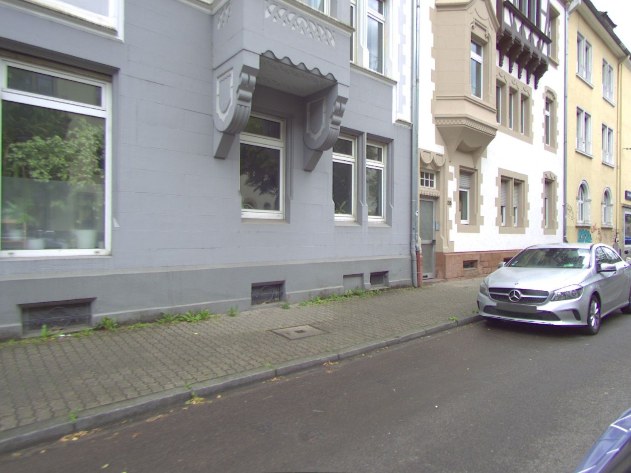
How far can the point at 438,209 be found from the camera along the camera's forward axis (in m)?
11.6

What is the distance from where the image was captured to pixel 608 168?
22.7 meters

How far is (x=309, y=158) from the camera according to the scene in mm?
7819

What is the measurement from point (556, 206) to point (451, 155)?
8.92 metres

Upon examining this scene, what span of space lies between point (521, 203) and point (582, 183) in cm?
685

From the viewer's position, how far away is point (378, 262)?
370 inches

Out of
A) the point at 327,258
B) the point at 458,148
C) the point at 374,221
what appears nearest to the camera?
the point at 327,258

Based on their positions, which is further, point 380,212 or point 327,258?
point 380,212

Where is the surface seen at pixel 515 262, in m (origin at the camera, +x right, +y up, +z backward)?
(3.99, -0.51, -7.88)

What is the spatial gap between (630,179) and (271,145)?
1071 inches

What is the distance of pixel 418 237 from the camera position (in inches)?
418

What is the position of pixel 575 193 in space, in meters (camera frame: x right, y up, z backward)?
(12.42, 1.99, -18.94)

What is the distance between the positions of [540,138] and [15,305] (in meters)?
17.7

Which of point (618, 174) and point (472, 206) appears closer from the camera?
point (472, 206)

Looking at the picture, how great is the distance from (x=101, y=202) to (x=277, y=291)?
11.1ft

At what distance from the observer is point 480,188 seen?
42.1 ft

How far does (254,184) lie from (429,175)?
17.2ft

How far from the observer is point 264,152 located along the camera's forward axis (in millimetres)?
8971

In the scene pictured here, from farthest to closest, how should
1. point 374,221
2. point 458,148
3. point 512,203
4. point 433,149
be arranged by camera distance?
point 512,203 > point 458,148 > point 433,149 > point 374,221

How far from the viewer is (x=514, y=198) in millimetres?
14536

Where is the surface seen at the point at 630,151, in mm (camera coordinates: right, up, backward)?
(19894, 5188, -25058)

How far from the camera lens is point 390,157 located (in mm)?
9929

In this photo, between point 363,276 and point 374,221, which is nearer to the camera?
point 363,276
